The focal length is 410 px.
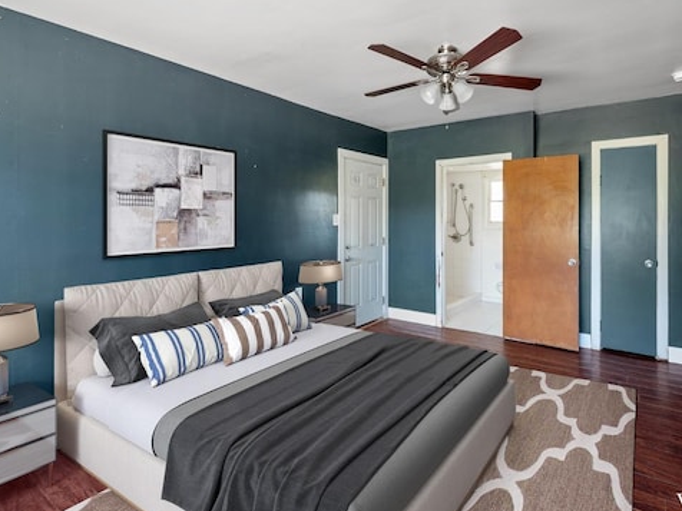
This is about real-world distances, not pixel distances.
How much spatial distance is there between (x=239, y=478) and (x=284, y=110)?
11.2 feet

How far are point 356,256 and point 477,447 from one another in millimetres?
3263

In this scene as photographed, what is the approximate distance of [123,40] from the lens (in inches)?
114

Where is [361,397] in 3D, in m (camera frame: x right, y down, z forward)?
(0.11, 0.69, 2.02)

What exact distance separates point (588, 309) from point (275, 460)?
3.91 meters

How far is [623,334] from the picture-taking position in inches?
155

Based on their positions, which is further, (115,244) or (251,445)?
(115,244)

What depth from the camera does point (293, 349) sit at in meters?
2.82

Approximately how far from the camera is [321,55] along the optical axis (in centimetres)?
300

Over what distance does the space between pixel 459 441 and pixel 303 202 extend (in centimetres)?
300

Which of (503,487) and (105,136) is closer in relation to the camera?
(503,487)

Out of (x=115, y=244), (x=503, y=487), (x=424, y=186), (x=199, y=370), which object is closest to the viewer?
(x=503, y=487)

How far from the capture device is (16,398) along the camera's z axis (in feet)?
7.69

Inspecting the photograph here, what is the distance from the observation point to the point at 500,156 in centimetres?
457

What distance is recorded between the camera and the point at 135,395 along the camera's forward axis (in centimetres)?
223

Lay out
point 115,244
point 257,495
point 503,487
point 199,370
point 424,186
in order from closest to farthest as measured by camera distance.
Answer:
point 257,495 → point 503,487 → point 199,370 → point 115,244 → point 424,186

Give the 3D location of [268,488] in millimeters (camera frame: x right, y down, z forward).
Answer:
(-243, 812, 1481)

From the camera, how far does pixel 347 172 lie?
490 centimetres

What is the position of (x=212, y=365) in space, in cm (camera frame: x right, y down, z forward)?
(-75, 66, 256)

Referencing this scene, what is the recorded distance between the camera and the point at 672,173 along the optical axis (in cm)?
359

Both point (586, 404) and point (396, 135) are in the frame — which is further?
point (396, 135)

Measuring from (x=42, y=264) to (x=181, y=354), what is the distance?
3.53 ft

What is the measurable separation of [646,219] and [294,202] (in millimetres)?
3569
